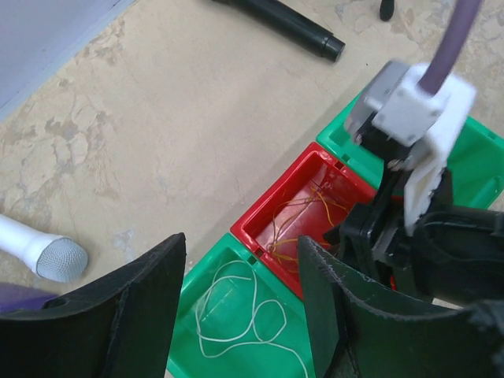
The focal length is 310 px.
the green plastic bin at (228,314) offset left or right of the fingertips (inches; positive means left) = +0.9
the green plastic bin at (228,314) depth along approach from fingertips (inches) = 1.7
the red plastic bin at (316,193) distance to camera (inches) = 14.2
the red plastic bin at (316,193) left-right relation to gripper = right
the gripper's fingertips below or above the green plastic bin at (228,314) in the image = above
